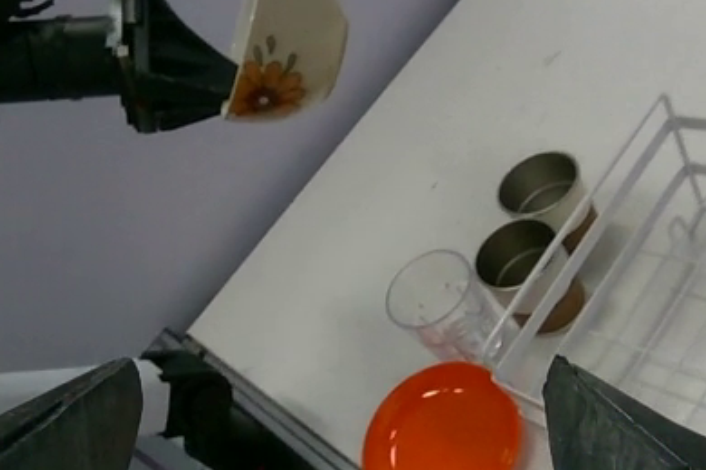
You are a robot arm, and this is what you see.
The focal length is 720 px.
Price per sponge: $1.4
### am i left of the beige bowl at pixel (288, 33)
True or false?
false

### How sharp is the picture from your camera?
Slightly blurry and soft

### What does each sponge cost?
Each sponge costs $1.4.

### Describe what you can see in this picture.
A white table holds an orange dish, a clear glass, two metal-lined cups and a white wire rack, while another robot gripper holds a cream bowl with a flower design at the top.

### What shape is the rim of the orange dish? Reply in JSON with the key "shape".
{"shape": "round"}

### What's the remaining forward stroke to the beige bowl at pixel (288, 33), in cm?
approx. 30.0 cm

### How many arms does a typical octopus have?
A typical octopus has eight arms.

